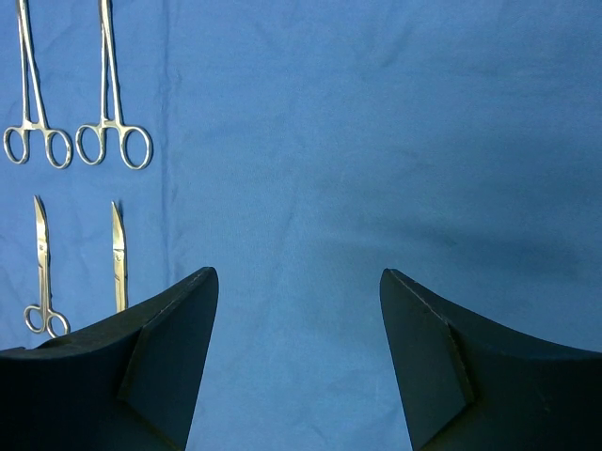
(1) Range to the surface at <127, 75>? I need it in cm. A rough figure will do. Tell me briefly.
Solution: Relative to the camera, the surface at <127, 75> sits at a depth of 26 centimetres.
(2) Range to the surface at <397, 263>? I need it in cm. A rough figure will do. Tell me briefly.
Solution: Relative to the camera, the surface at <397, 263> sits at a depth of 22 centimetres.
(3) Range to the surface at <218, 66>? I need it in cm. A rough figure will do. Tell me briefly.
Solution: Relative to the camera, the surface at <218, 66> sits at a depth of 23 centimetres.
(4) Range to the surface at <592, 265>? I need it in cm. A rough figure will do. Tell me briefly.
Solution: Relative to the camera, the surface at <592, 265> sits at a depth of 19 centimetres.
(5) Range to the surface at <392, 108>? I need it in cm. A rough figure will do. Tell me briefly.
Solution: Relative to the camera, the surface at <392, 108> sits at a depth of 20 centimetres.
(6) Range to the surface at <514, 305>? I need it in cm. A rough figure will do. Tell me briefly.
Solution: Relative to the camera, the surface at <514, 305> sits at a depth of 20 centimetres.
